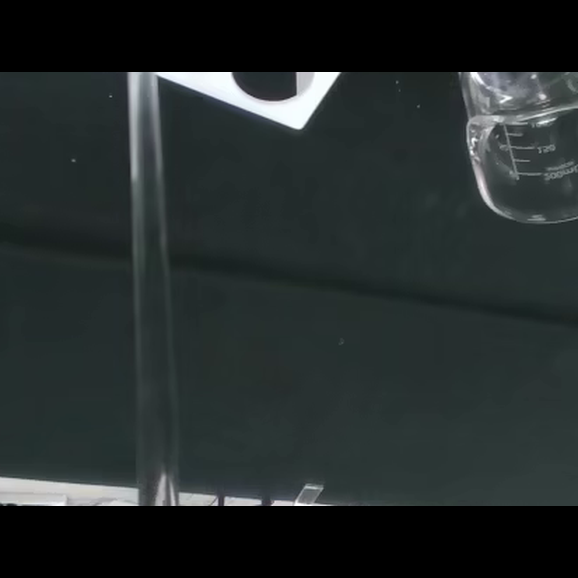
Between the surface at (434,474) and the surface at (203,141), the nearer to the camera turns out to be the surface at (203,141).
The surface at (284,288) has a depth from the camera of 56.9 cm.
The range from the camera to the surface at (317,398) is 68.1 cm.
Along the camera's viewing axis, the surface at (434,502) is 84.0 cm out.
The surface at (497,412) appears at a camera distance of 70.2 cm.
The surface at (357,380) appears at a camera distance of 66.1 cm.
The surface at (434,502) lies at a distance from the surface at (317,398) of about 23.4 cm.
